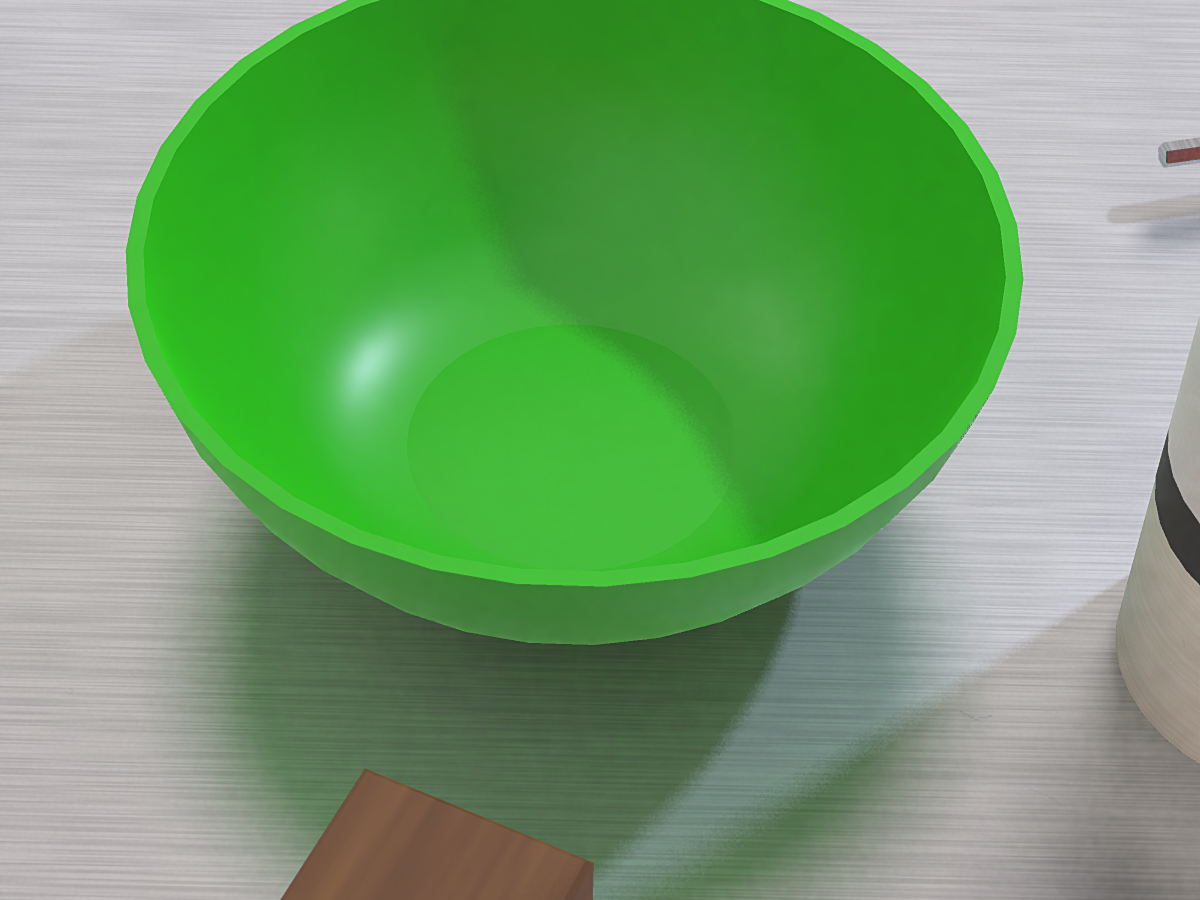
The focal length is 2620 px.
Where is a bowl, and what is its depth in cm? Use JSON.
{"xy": [574, 302], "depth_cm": 51.5}
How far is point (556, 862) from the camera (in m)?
0.38
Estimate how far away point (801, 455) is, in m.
0.49
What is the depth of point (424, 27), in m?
0.50
